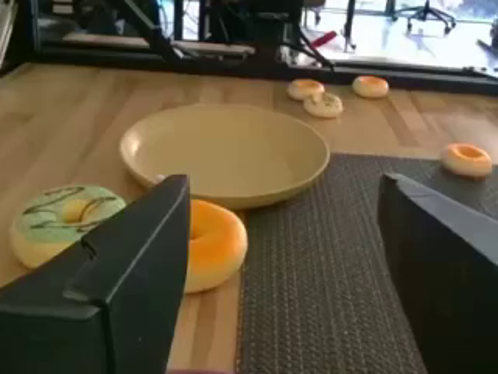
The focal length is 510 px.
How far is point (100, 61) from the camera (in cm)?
76.6
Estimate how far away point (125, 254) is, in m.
0.07
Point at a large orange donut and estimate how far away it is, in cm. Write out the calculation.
Location: (210, 239)
Opposite edges: (215, 287), (220, 206)
Size in pixels = √((220 - 215)² + (287 - 206)²) = 81 px
Physical size ≈ 5.8 cm
Distance from the camera = focal length · physical size / size in pixels = 510 · 5.8 / 81 = 36.5 cm
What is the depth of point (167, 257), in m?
0.08
